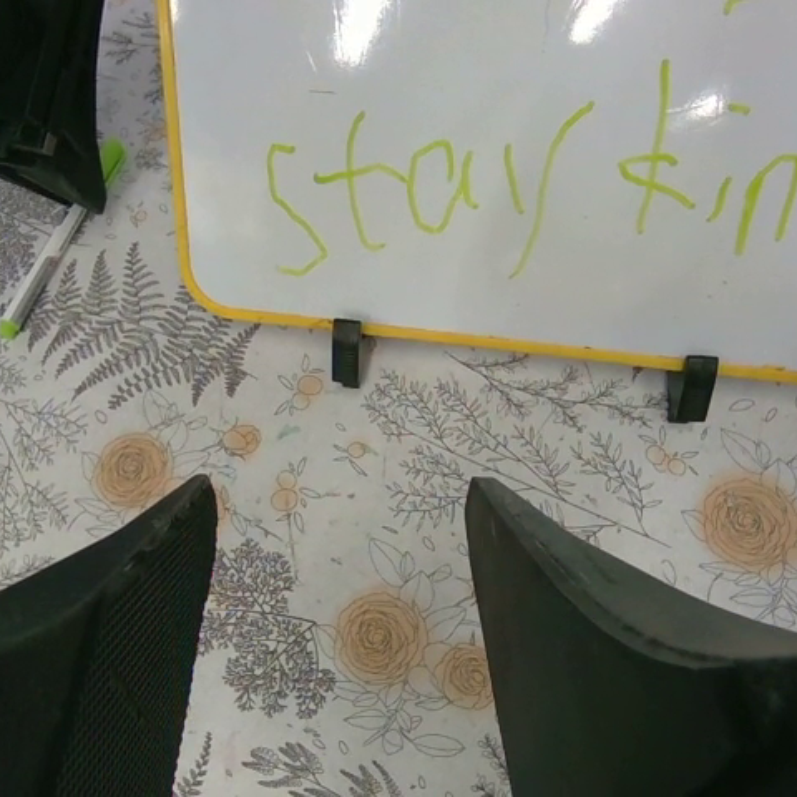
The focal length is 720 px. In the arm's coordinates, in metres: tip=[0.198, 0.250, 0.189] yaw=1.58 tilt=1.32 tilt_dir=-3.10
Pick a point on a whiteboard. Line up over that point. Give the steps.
Whiteboard: at (611, 108)
Going straight down, the gripper lands at: (397, 626)
Gap right in the image ≈ 0.096 m
Gap up in the image ≈ 0.175 m
Image right, in the arm's axes = (cos(yaw), sin(yaw)) = (cos(1.58), sin(1.58)) = (-0.009, 1.000)
Image up, in the arm's axes = (-sin(yaw), cos(yaw)) = (-1.000, -0.009)
Move = gap right × image right + gap up × image up = 0.096 × (-0.009, 1.000) + 0.175 × (-1.000, -0.009) = (-0.176, 0.094) m
Goal = tip + move = (0.198, 0.250) + (-0.176, 0.094) = (0.022, 0.344) m
Length of the move = √((-0.176)² + 0.094²) = 0.200 m
Lined up before moving (within 0.02 m)? 0.200 ≥ 0.02, so no
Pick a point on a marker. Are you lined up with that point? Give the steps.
Marker: at (113, 150)
Going straight down, the gripper lands at: (397, 626)
Gap right in the image ≈ -0.165 m
Gap up in the image ≈ 0.285 m
Image right, in the arm's axes = (cos(yaw), sin(yaw)) = (cos(1.58), sin(1.58)) = (-0.009, 1.000)
Image up, in the arm's axes = (-sin(yaw), cos(yaw)) = (-1.000, -0.009)
Move = gap right × image right + gap up × image up = -0.165 × (-0.009, 1.000) + 0.285 × (-1.000, -0.009) = (-0.284, -0.168) m
Goal = tip + move = (0.198, 0.250) + (-0.284, -0.168) = (-0.086, 0.082) m
Length of the move = √((-0.284)² + (-0.168)²) = 0.330 m
Lined up (within 0.02 m)? 0.330 ≥ 0.02, so no
